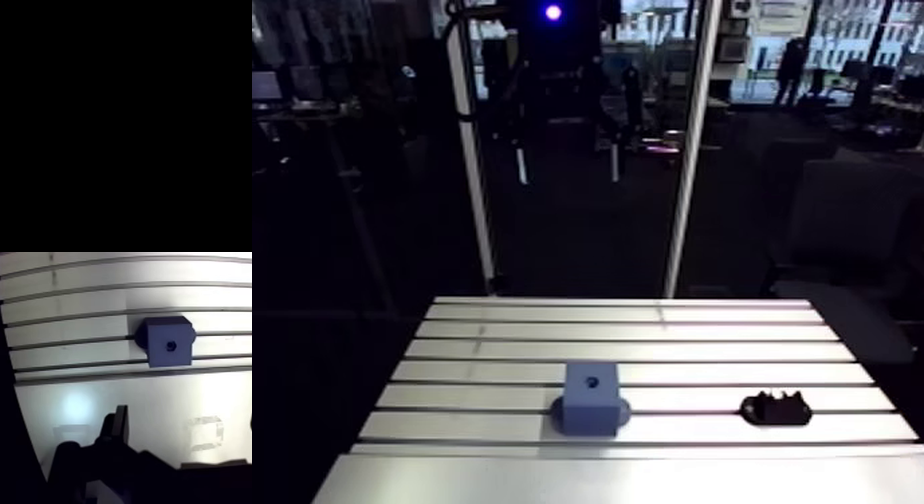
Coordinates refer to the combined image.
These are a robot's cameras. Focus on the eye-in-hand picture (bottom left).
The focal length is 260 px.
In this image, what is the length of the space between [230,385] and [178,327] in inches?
7.98

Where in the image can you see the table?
(131, 407)

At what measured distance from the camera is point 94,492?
25.69 inches

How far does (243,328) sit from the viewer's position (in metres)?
0.479

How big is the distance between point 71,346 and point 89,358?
43 millimetres

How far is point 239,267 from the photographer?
428mm

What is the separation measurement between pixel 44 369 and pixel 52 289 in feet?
0.550

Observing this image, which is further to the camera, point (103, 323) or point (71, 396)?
point (71, 396)

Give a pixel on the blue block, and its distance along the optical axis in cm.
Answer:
(168, 342), 43.0 cm

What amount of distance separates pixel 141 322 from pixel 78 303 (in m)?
0.125

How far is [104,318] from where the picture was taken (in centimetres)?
47.6

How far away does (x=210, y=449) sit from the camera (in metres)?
0.596

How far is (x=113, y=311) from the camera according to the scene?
47.8 centimetres

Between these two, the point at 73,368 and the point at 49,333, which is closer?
the point at 49,333

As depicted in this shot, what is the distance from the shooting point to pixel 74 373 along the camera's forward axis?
52.4 cm

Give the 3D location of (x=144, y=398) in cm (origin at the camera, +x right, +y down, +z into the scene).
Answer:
(3.8, 4.3, 53.6)

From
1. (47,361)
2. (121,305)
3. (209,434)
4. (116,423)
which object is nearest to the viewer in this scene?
(116,423)

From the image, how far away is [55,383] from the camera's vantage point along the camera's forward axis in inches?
20.50

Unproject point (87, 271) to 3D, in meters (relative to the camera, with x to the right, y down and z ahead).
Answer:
(-0.073, -0.194, 0.439)
